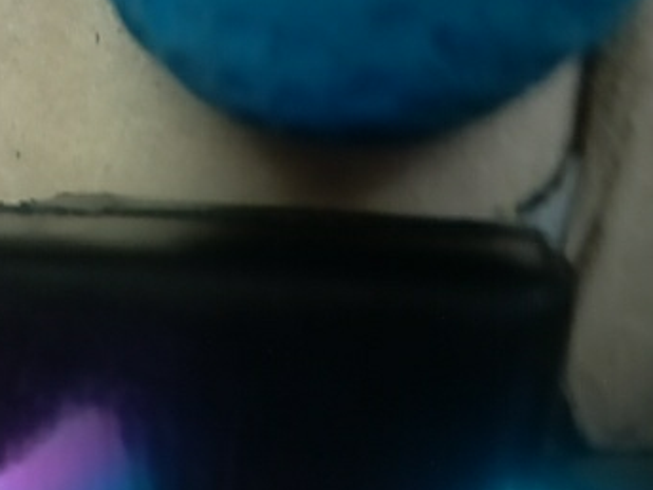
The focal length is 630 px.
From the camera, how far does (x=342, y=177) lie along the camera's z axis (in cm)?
6.0

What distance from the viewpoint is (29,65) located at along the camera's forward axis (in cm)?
5.6

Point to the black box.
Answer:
(245, 451)

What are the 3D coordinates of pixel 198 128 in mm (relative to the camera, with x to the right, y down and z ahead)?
(-12, -11, 59)

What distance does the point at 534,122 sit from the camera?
0.06 metres

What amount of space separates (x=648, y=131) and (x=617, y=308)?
0.64 inches

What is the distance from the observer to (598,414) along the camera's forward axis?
0.07 metres

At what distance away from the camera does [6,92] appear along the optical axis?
0.06 m

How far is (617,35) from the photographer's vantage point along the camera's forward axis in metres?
0.06

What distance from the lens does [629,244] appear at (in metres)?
0.06

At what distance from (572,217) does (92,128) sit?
0.149 feet

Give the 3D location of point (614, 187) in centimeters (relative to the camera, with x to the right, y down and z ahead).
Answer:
(2.6, -0.5, 6.3)

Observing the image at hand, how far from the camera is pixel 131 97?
57 millimetres

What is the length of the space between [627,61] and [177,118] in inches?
1.61
